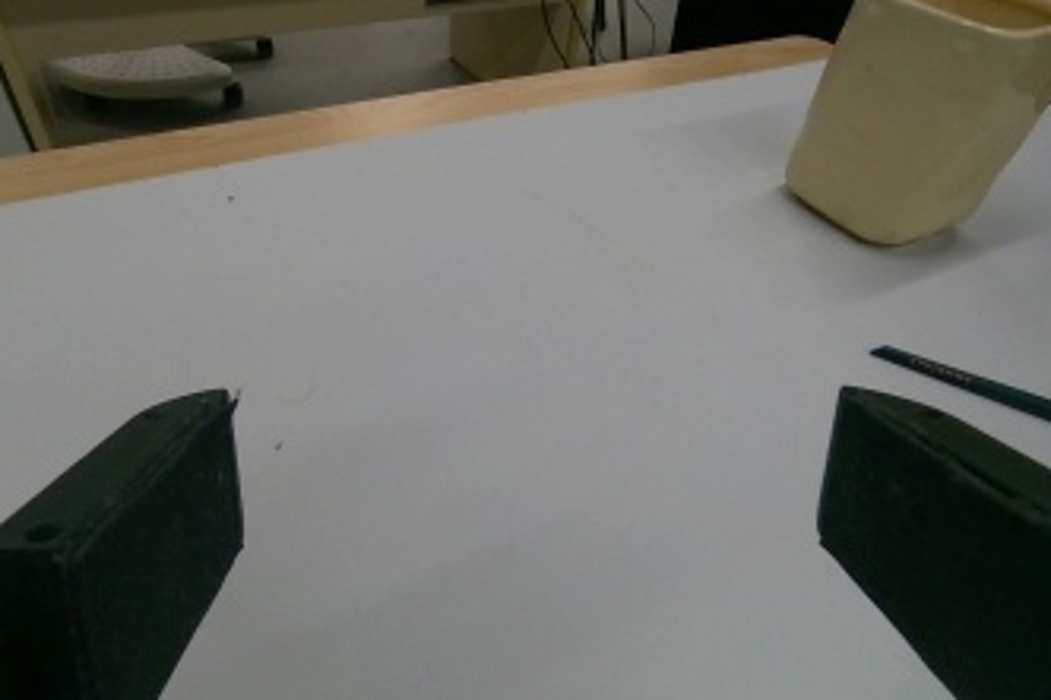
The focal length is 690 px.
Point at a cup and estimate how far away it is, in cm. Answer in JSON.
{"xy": [944, 71], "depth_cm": 29.8}
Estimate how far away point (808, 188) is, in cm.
37.3
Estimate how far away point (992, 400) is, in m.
0.282
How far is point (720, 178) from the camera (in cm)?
40.3
